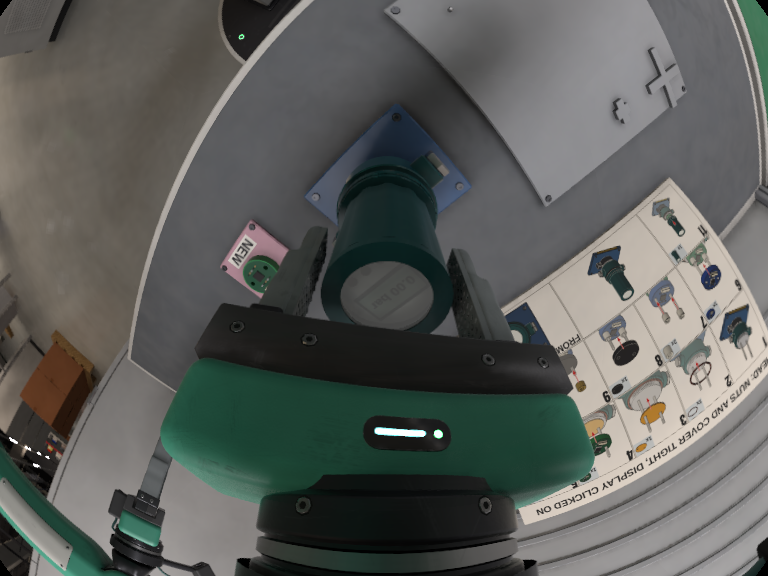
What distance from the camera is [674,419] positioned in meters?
0.181

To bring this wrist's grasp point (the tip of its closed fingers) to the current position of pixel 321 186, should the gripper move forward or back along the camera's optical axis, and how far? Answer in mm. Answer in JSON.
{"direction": "forward", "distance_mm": 97}

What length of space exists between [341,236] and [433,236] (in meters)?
0.046

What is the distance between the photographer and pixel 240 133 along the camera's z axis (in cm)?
23.4

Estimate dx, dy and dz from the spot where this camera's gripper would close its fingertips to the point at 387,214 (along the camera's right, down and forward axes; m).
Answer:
(-0.001, -0.014, -0.032)

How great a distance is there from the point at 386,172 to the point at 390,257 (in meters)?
0.091

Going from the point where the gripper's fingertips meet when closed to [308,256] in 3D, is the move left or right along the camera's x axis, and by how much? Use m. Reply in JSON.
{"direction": "left", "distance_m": 0.037}

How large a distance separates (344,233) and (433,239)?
0.044 meters

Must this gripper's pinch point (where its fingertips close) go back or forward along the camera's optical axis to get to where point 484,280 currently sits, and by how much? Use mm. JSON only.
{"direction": "back", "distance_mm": 27}

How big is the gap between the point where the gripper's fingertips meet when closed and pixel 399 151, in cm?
13.0

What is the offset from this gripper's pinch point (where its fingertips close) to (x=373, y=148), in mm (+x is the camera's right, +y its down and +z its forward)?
(-12, -107, 75)

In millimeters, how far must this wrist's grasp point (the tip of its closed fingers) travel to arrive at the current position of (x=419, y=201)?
43

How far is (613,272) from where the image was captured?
0.273 meters

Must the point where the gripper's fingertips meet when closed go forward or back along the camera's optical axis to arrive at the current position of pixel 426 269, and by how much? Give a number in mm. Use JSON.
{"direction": "back", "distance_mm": 47}

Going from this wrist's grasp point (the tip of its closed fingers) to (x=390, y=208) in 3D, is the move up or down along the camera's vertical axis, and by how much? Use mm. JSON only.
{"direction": "up", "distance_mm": 19}

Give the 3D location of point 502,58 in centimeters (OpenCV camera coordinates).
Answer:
(10.8, -20.9, 18.2)

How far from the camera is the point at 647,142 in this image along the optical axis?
8.25 inches

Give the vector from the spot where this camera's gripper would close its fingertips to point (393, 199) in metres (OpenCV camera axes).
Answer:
(0.003, -0.028, -0.012)

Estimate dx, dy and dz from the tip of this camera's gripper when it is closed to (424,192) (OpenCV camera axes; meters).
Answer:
(0.025, -0.043, 0.018)

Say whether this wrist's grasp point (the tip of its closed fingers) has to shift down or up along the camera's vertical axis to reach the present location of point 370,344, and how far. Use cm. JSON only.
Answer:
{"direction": "down", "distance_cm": 3.6}
